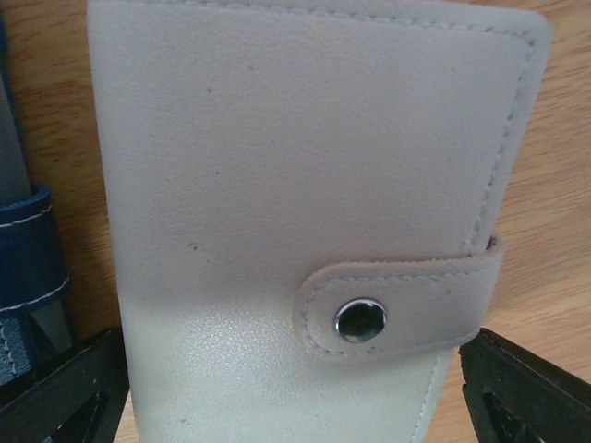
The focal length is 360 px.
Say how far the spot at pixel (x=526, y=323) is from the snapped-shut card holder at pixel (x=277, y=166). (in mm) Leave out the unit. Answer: 91
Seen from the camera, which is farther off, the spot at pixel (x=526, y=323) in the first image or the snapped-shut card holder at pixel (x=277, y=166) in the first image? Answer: spot at pixel (x=526, y=323) in the first image
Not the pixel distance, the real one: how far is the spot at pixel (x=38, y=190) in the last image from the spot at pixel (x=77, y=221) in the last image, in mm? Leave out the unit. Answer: 13
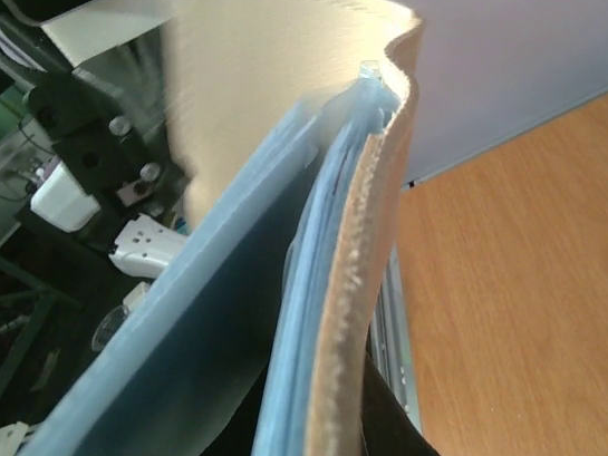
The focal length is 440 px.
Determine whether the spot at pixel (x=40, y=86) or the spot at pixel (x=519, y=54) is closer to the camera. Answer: spot at pixel (x=40, y=86)
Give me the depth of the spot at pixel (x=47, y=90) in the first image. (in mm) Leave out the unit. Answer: 72
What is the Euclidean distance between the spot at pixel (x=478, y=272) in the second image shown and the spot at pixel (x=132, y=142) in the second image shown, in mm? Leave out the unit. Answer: 436
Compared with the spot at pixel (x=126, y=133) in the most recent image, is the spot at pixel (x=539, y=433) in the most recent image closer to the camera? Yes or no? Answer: no
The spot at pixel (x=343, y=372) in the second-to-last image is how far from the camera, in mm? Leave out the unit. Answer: 74
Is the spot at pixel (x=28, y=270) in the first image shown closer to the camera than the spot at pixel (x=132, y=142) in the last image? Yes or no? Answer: yes
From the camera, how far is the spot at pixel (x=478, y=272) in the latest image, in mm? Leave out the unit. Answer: 512
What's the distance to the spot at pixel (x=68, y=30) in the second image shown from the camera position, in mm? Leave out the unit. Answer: 157
